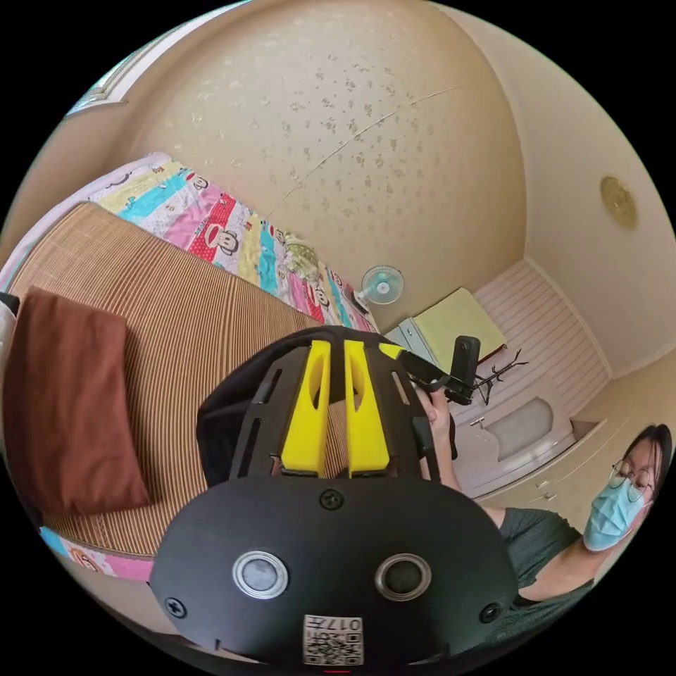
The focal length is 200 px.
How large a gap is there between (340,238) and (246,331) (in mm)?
1176

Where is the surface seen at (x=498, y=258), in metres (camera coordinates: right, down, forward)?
(2.013, -1.096, 1.899)

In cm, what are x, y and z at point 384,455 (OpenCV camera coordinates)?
(1.6, 3.9, 6.3)

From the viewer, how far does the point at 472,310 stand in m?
2.092

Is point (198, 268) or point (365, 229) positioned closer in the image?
point (198, 268)

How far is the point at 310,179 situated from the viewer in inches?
40.17

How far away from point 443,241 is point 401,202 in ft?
2.114

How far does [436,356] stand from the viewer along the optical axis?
2.225m

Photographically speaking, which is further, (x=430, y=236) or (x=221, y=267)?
(x=430, y=236)

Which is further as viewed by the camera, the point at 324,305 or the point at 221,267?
the point at 324,305

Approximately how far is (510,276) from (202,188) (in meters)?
3.468

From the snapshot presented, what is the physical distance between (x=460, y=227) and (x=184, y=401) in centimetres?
224.3

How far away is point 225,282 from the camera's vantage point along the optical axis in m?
0.632

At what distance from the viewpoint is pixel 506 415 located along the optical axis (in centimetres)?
185.3

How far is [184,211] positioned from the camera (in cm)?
58.7

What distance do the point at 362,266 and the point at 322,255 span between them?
15.39 inches

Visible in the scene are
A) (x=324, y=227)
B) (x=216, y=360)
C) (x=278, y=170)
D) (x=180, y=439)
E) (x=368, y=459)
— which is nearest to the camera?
(x=368, y=459)

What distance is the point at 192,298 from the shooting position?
49.0 cm

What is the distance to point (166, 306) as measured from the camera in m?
0.407

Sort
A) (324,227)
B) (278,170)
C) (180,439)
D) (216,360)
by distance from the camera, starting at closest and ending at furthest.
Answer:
1. (180,439)
2. (216,360)
3. (278,170)
4. (324,227)

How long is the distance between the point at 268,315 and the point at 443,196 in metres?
1.631

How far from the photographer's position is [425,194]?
120.4cm

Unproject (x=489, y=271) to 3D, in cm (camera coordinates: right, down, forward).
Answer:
(197.7, -96.6, 208.5)
